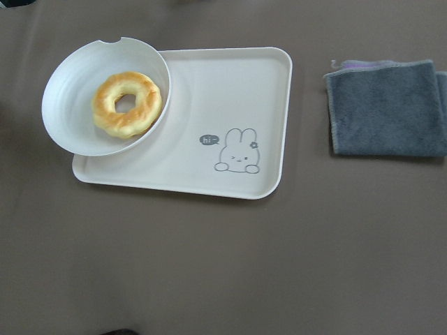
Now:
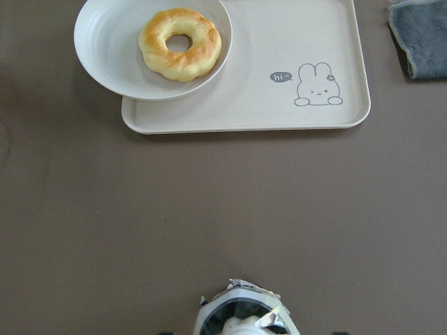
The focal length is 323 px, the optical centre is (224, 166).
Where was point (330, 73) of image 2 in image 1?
[254, 140]
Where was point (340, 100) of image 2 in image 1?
[257, 169]
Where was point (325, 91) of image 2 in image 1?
[246, 158]
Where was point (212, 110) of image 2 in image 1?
[144, 166]
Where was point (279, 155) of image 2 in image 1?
[189, 217]
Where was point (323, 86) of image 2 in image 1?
[244, 152]
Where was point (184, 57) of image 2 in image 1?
[121, 119]
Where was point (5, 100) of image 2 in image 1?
[3, 140]
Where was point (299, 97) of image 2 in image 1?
[220, 162]
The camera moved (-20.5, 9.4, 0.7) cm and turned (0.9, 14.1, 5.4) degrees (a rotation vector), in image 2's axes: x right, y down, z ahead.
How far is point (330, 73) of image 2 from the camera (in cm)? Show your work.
In image 1: (254, 140)
Lens distortion: small
Without the rotation = (254, 140) rotated by (-0.9, -14.1, -5.4) degrees = (172, 146)
Parallax in x = 172 - 330 = -158 px
Pixels from centre = 172 - 224 = -52 px
Depth = (focal length * move right - pixels from centre * move ahead) / parallax = (323 * (-20.5) - (-52) * 0.7) / (-158) = (-6621.5 - (-36.4)) / (-158) = -6585.1 / (-158) = 41.7 cm
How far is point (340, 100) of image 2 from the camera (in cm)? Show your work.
In image 1: (257, 169)
Lens distortion: small
Without the rotation = (257, 169) rotated by (-0.9, -14.1, -5.4) degrees = (178, 175)
Parallax in x = 178 - 340 = -162 px
Pixels from centre = 178 - 224 = -46 px
Depth = (focal length * move right - pixels from centre * move ahead) / parallax = (323 * (-20.5) - (-46) * 0.7) / (-162) = (-6621.5 - (-32.2)) / (-162) = -6589.3 / (-162) = 40.7 cm
